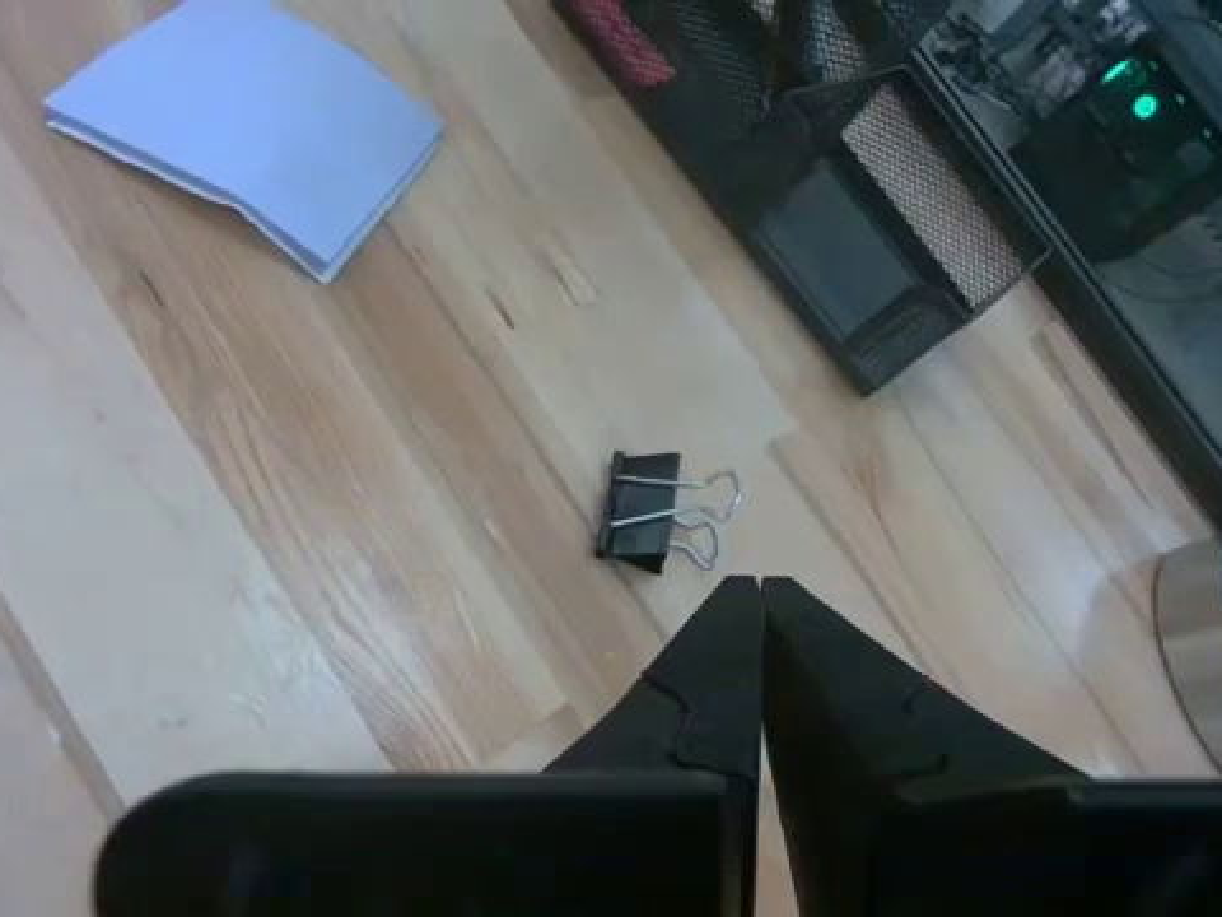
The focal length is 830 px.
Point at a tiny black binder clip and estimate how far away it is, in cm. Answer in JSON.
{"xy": [640, 520], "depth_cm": 23.0}
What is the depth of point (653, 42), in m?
0.322
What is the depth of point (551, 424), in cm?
24.2
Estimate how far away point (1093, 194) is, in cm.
248.1
